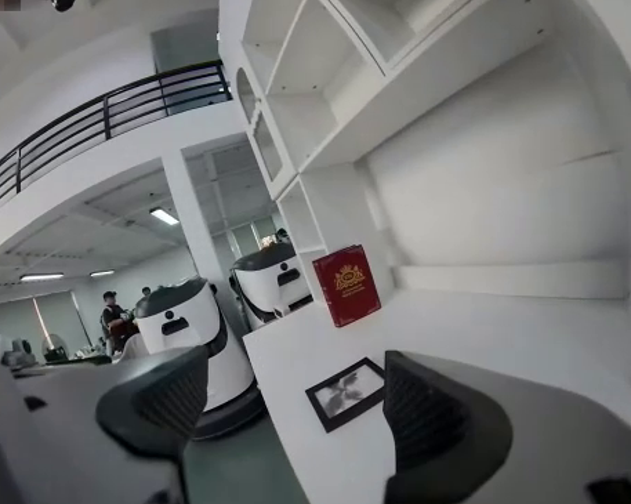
> which of the spot at (452, 101) and the spot at (464, 200) does the camera see from farther away
Return JSON.
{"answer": "spot at (464, 200)"}
> i need the depth for the spot at (102, 189)
In meters, please. Return JSON.
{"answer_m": 1.56}
> distance from camera to the spot at (274, 352) (meters)? Return JSON.
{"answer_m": 0.60}
> I want to know how far the spot at (222, 130) is from the camera. In meters, please. Return JSON.
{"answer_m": 1.89}
> Which is more close to camera, the spot at (207, 90) or the spot at (176, 181)? Return JSON.
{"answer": "spot at (176, 181)"}
> Give the 3D distance separating the spot at (452, 101) and the spot at (176, 181). In meters, please. Return JSON.
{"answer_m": 2.17}
